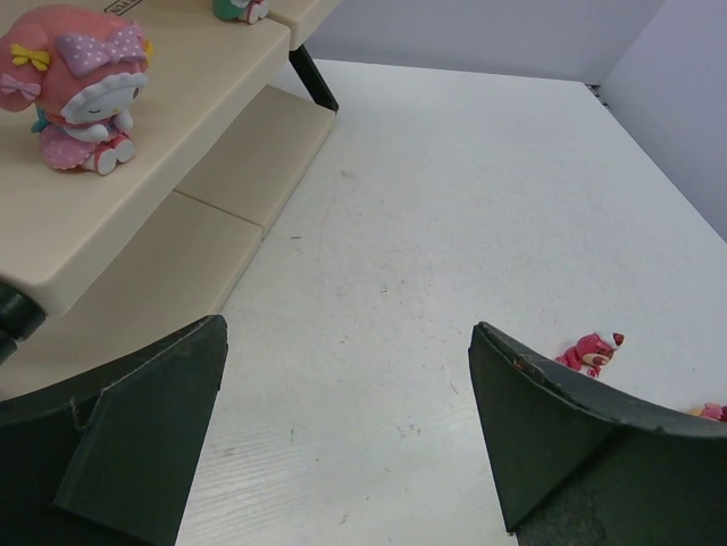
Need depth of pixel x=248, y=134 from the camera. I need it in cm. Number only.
52.7

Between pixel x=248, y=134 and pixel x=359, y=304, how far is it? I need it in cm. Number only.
24.4

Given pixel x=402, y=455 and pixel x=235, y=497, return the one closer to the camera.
pixel x=235, y=497

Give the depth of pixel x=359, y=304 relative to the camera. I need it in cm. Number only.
46.6

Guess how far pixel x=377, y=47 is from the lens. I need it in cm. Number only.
76.8

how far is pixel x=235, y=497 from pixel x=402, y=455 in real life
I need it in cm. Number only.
14.2

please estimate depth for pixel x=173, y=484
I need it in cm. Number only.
11.0

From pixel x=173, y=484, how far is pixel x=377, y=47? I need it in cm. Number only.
80.1

